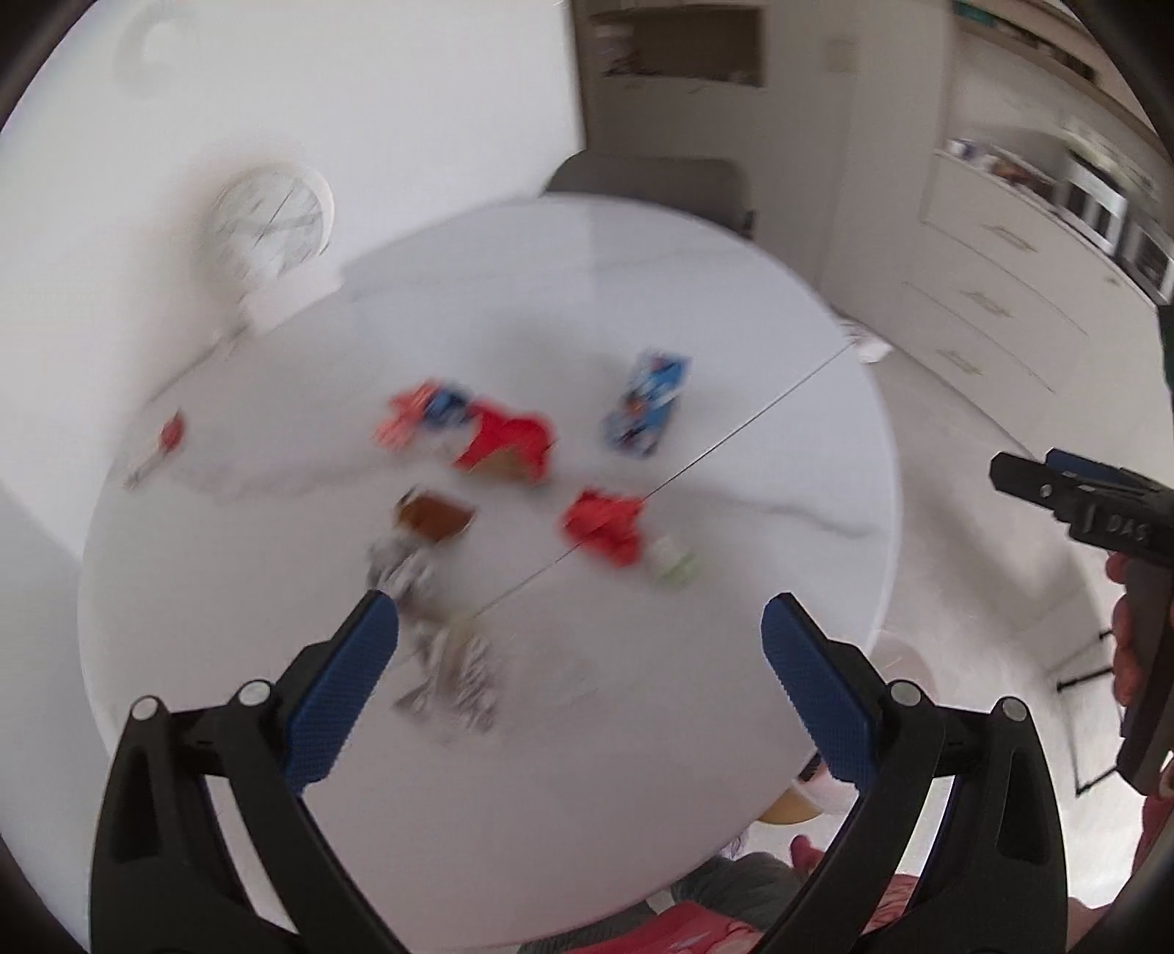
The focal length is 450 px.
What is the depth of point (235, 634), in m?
0.318
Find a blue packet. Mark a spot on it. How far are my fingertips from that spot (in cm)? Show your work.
Where the fingertips would meet: at (577, 596), depth ≈ 13.1 cm
Blue packet: at (646, 401), depth ≈ 39.7 cm
Ahead = object depth - fingertip depth = 39.7 - 13.1 = 26.6 cm
Right of the fingertips ≈ 6.1 cm
Down from the fingertips ≈ -10.4 cm
Straight-line distance = √(ahead² + right² + down²) = √(26.6² + 6.1² + (-10.4)²) = 29.2 cm
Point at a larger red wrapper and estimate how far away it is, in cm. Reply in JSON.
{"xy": [500, 441], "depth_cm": 39.1}
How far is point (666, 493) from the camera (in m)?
0.377
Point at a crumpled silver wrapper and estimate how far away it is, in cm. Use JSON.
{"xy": [441, 654], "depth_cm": 30.8}
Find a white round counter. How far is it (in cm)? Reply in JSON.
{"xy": [771, 353], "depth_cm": 47.8}
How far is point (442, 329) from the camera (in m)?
0.561
